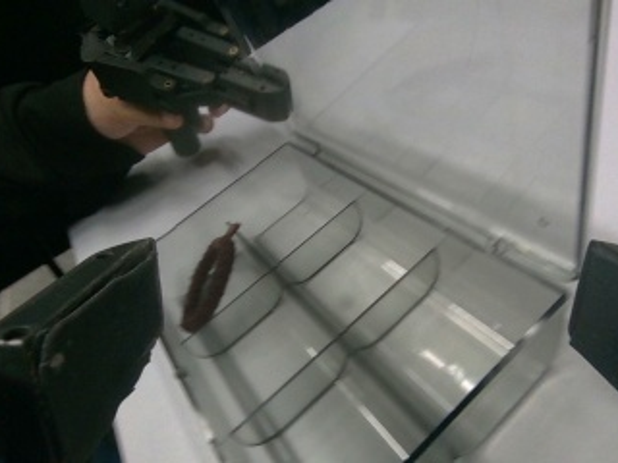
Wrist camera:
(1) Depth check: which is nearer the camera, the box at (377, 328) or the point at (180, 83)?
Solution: box at (377, 328)
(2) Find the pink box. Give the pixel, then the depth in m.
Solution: not in view
